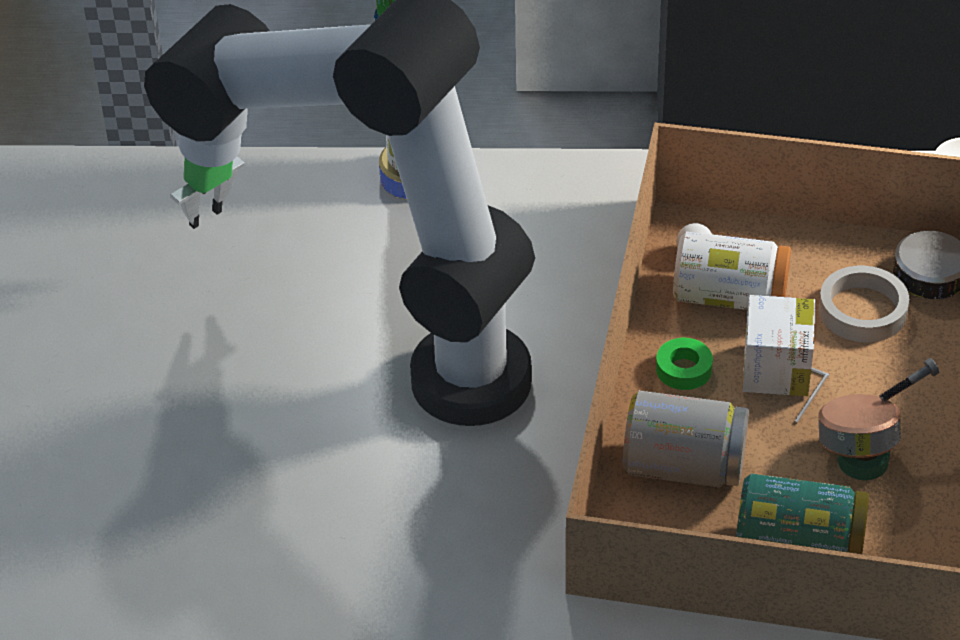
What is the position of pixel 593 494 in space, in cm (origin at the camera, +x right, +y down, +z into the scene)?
(11.9, 18.3, 240.9)

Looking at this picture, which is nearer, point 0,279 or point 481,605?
point 481,605

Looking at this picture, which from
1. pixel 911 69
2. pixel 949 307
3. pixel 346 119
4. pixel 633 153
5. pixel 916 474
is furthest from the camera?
pixel 346 119

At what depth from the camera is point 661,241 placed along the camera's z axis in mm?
2678

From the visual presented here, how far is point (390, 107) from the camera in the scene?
2218mm

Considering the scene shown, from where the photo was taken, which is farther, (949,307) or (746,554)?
(949,307)

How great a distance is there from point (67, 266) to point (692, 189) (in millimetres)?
736

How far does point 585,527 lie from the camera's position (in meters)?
2.24

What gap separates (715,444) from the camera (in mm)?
2351

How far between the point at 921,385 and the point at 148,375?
2.791ft

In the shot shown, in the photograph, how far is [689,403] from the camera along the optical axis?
7.802 ft

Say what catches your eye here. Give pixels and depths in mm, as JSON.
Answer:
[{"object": "can", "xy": [929, 264], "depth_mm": 2590}]

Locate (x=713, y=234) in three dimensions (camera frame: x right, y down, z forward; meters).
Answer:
(0.273, -0.100, 2.684)

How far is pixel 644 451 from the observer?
2.37m

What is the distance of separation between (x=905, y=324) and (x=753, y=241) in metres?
0.20

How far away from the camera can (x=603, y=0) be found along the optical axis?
13.612 ft

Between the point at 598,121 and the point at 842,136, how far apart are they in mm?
473

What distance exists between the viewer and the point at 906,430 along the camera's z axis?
2462 millimetres
